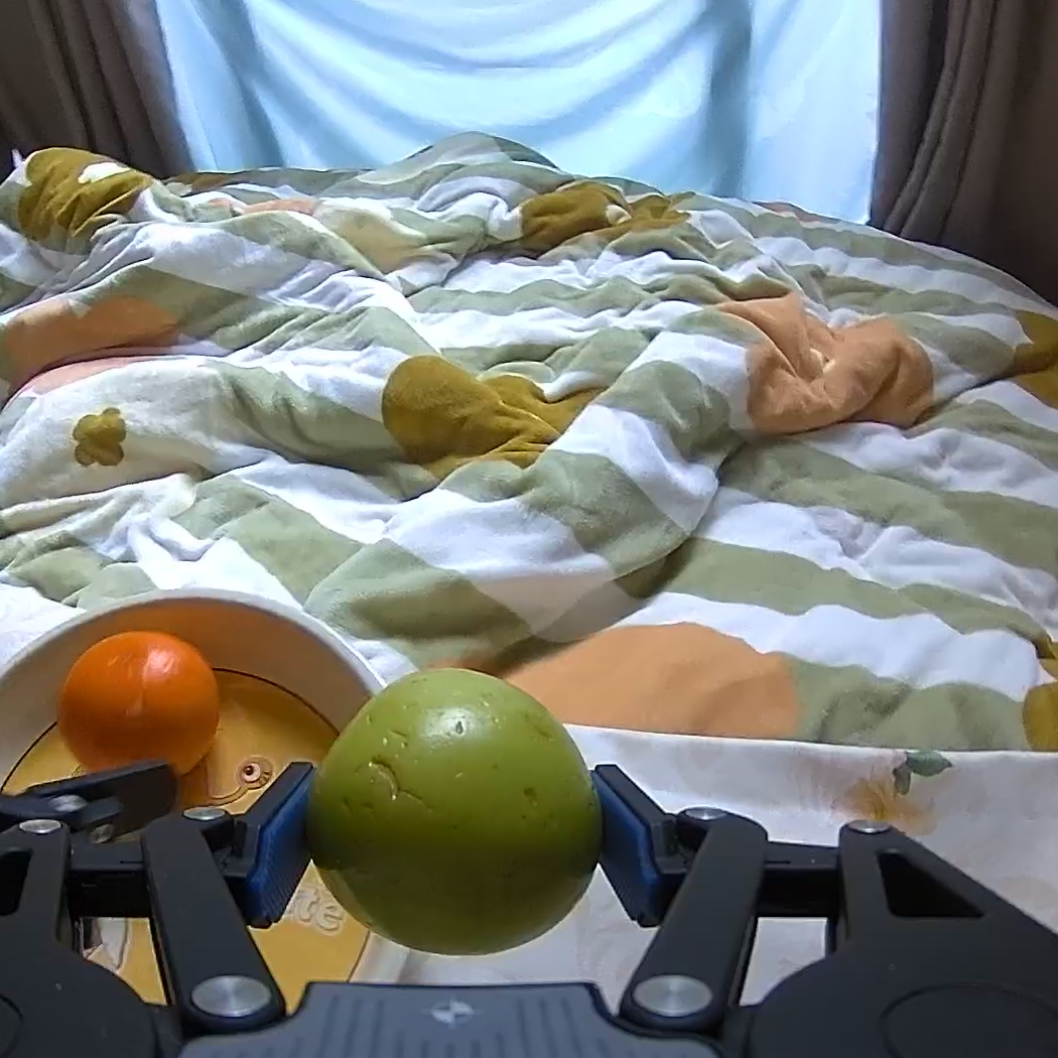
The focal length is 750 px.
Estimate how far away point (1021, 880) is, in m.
0.177
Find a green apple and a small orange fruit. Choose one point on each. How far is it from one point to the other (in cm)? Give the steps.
Green apple: at (451, 806), depth ≈ 10.7 cm
Small orange fruit: at (138, 696), depth ≈ 22.0 cm
Difference across the image ≈ 9.7 cm
Depth difference = 22.0 - 10.7 = 11.3 cm
Distance = √(difference across the image² + depth difference²) = √(9.7² + 11.3²) = 14.9 cm
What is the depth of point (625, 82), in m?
0.999
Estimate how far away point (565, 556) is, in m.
0.461
